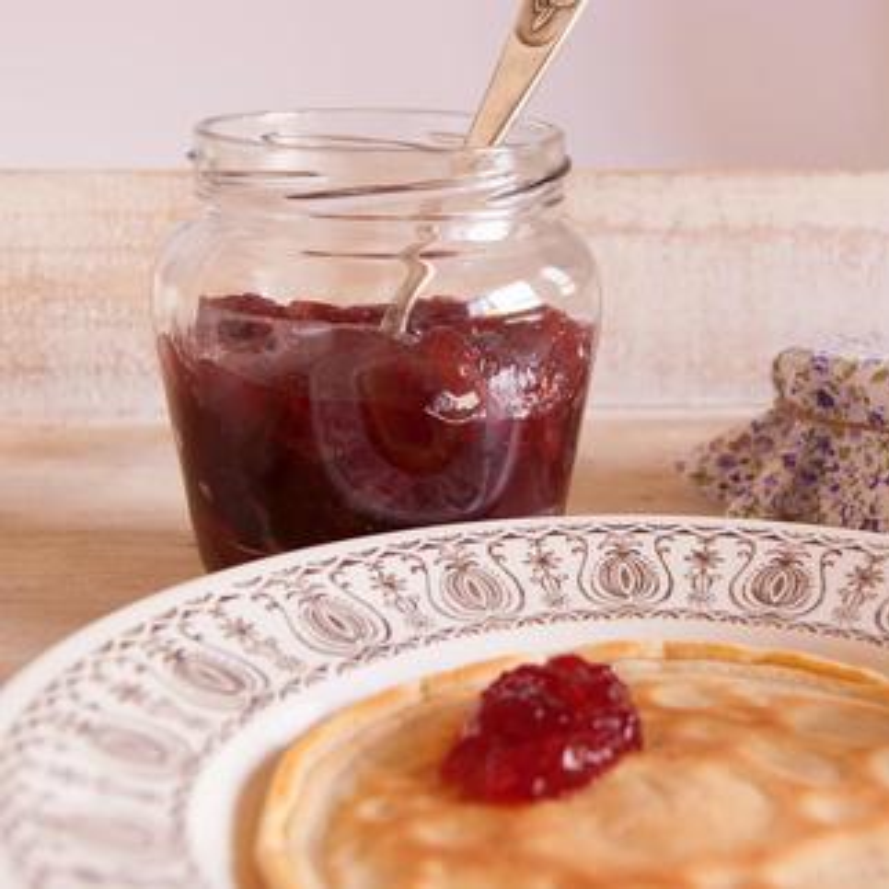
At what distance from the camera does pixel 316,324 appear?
21.0 in.
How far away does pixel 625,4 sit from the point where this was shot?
29.1 in.
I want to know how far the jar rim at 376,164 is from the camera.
21.8 in.
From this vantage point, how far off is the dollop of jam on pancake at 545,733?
17.6 in.
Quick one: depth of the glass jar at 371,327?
21.0 in.
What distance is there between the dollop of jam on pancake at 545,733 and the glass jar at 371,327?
4.6 in.
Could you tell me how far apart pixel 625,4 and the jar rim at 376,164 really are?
8.0 in.
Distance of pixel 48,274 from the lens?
28.1 in.
